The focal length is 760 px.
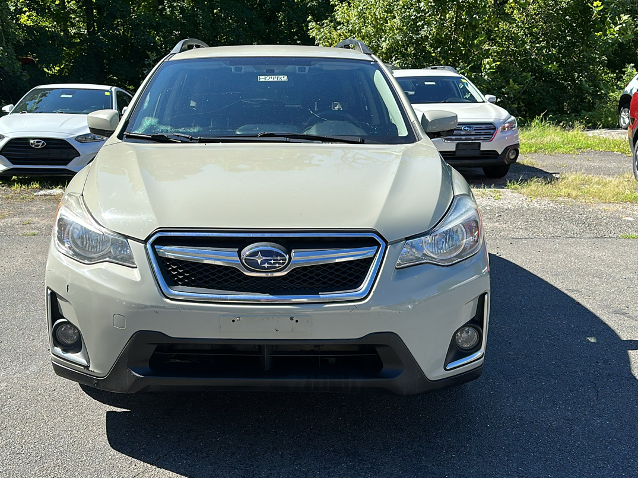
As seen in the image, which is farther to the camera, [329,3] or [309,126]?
[329,3]

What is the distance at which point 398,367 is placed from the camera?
309 cm

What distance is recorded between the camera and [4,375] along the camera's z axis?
3.98 meters

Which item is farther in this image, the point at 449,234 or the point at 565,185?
the point at 565,185

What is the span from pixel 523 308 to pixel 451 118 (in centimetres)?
148

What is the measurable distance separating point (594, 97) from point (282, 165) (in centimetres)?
2183

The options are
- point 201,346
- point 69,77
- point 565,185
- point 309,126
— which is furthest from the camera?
point 69,77

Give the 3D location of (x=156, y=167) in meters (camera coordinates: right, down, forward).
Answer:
(-0.78, -0.34, 3.58)

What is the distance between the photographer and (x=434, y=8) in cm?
1975

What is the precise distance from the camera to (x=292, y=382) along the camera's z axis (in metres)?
3.03

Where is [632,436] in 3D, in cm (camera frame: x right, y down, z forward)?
(140, 89, 352)

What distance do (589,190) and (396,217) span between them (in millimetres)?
8139

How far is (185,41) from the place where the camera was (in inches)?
228

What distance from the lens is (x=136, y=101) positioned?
453 cm

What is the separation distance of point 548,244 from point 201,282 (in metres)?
5.26

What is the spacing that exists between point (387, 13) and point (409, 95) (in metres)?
8.35

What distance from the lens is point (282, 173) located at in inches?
138

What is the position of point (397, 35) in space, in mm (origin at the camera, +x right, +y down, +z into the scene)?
(2048, -5365, 20156)

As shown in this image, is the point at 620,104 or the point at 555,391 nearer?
the point at 555,391

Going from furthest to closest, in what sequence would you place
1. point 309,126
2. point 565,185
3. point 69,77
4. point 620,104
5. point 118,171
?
1. point 69,77
2. point 620,104
3. point 565,185
4. point 309,126
5. point 118,171

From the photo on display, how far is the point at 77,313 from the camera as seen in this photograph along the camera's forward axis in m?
3.10

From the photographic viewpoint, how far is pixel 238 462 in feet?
10.4

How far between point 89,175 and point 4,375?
1.23 m
